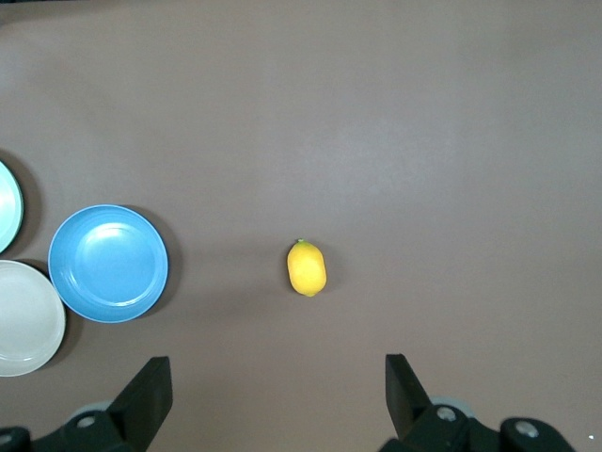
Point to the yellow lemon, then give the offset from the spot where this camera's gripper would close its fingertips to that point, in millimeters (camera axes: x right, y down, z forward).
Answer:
(306, 267), offset (15, 3, 400)

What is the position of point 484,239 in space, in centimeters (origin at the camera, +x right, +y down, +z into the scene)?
(30.9, 2.1, 61.7)

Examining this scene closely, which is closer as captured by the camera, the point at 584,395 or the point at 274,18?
the point at 274,18

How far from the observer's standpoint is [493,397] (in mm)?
638

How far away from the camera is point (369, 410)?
0.64 m

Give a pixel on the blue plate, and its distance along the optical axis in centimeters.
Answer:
[109, 265], 61.4 centimeters

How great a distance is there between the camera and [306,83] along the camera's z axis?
23.60 inches

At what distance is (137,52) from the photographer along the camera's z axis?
1.959 feet

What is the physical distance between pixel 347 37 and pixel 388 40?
6.7cm

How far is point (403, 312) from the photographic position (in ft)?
2.06

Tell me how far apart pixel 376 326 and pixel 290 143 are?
13.60 inches

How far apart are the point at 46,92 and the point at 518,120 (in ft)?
2.59

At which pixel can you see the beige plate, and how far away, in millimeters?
(24,321), 620 millimeters

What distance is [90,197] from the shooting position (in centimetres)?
61.5

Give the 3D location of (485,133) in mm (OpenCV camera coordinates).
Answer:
(305, -157, 604)

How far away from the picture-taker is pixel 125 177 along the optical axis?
0.61m

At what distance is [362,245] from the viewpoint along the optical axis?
0.62m

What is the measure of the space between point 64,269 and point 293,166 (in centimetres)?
42.4
